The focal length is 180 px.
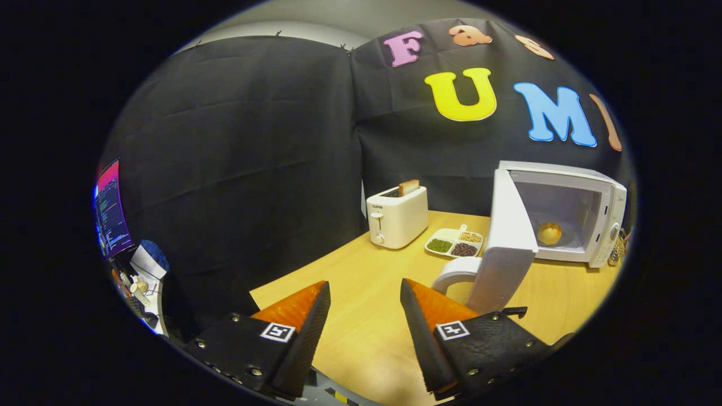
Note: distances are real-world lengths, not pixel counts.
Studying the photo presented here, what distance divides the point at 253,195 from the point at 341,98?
0.690m

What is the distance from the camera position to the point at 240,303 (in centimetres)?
58.0

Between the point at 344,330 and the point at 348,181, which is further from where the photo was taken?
the point at 348,181

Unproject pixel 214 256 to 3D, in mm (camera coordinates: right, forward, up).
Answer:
(-596, 517, -209)

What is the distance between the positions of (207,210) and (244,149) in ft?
0.969

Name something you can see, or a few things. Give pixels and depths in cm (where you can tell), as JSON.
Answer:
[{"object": "white toaster", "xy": [396, 217], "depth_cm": 45.5}, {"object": "curved white handle", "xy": [454, 274], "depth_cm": 11.1}, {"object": "white microwave", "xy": [598, 208]}, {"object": "wooden table", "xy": [367, 332], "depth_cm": 23.6}, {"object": "lit screen", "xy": [110, 208]}]

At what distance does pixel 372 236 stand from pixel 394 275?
6.32 inches

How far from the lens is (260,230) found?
0.643 meters

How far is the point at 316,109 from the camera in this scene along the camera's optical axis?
712 millimetres

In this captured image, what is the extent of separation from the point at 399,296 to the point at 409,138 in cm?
73.4

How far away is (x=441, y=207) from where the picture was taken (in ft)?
2.532

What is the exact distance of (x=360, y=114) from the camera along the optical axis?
88.0cm

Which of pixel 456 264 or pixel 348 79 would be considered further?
pixel 348 79

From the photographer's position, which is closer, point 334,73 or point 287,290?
point 287,290

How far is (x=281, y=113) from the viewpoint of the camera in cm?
61.4

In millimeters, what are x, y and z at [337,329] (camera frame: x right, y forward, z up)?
(-50, 251, -232)

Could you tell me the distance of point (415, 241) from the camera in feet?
1.729

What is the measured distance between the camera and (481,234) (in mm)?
489
